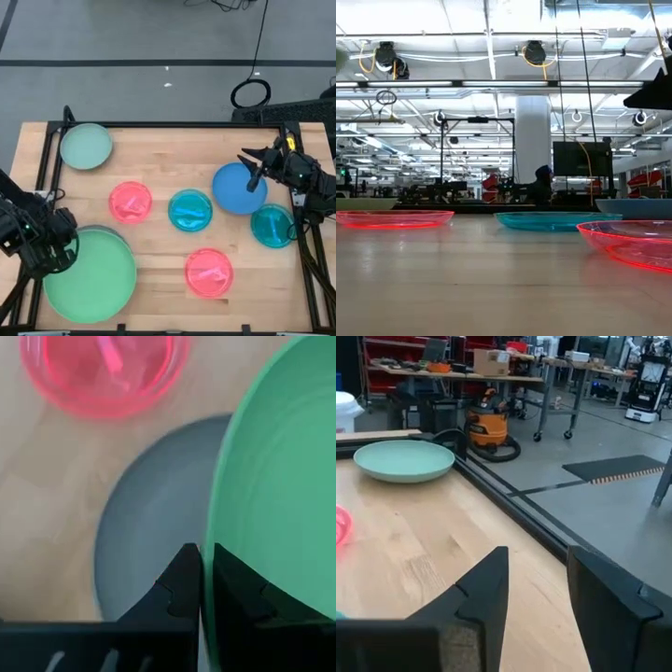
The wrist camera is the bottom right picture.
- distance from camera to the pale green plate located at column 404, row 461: 0.7 meters
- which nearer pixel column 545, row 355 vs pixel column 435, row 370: Pixel column 435, row 370
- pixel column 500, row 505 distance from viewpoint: 0.5 meters
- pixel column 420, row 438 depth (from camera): 0.8 meters
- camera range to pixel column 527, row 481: 2.8 meters
